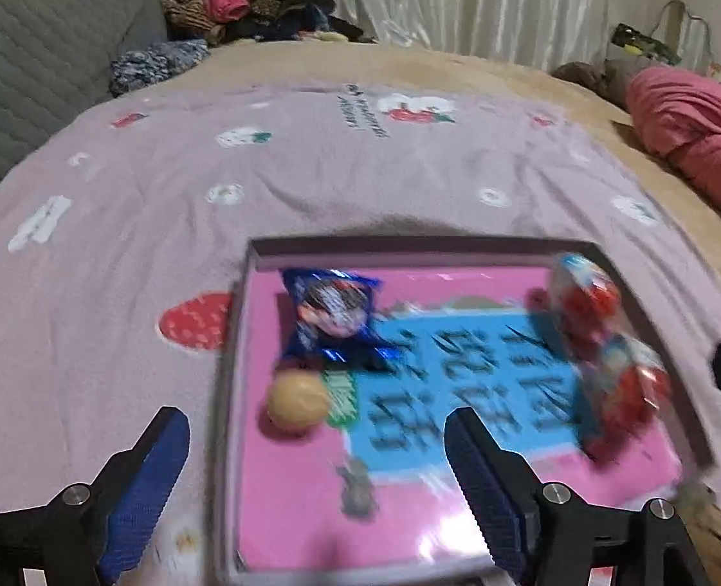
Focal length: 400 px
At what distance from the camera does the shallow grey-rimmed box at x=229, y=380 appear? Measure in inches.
7.9 inches
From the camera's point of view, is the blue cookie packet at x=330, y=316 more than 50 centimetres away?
no
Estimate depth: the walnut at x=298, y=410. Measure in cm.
19.4 centimetres
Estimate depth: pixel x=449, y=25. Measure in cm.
196.9 centimetres
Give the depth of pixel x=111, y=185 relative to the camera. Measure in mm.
368 millimetres
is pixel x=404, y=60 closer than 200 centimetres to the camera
yes
